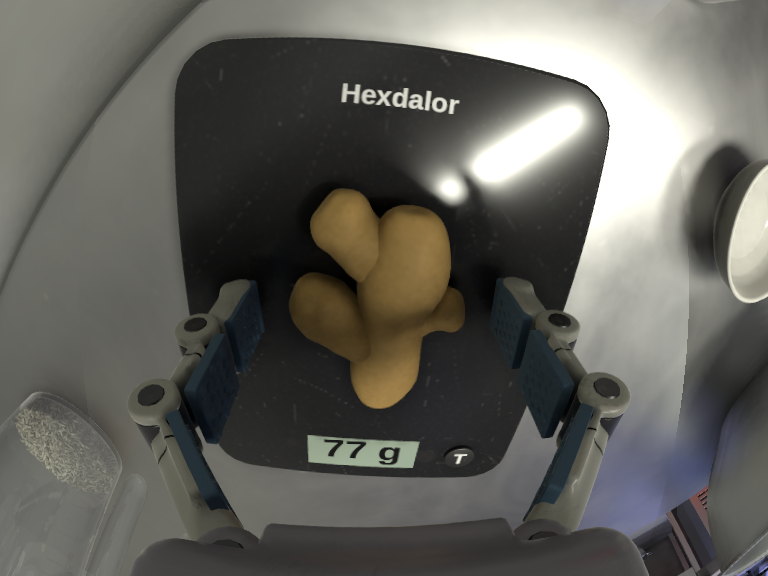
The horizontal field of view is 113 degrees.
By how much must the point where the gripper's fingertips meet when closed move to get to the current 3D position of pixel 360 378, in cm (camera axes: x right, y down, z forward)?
(-0.7, 2.6, 1.2)

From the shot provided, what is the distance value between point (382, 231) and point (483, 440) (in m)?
0.140

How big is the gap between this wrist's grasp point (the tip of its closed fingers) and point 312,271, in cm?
3.3

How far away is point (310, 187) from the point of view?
0.137 meters

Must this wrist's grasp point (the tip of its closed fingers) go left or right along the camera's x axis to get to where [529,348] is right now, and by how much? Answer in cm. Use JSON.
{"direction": "right", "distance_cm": 4.7}

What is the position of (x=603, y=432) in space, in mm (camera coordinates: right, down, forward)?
(55, 36, 82)

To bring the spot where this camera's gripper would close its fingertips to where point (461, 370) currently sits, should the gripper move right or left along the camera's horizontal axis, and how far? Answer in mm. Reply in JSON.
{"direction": "right", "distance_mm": 39}

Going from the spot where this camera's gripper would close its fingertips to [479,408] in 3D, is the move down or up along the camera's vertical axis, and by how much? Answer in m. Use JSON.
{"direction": "down", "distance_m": 0.052}

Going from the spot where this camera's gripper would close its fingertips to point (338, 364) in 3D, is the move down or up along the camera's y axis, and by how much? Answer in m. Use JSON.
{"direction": "down", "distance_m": 0.025}

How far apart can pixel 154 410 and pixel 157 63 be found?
0.456ft

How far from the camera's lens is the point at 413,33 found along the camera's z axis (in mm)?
127

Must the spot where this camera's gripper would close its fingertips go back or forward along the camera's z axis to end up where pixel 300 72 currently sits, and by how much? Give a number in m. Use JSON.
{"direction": "back", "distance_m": 0.022}

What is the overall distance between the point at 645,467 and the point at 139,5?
441 mm

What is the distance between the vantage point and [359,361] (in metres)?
0.146

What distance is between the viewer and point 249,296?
0.132 metres

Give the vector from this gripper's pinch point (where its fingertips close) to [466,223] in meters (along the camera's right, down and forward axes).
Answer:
(0.034, -0.034, 0.005)

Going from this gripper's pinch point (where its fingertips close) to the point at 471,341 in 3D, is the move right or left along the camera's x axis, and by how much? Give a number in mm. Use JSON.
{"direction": "right", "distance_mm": 41}

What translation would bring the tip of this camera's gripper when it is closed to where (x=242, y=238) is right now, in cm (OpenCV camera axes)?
(-5.3, -2.9, 0.5)

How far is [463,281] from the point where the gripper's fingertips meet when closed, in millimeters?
40

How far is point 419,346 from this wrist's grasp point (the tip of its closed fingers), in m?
0.022
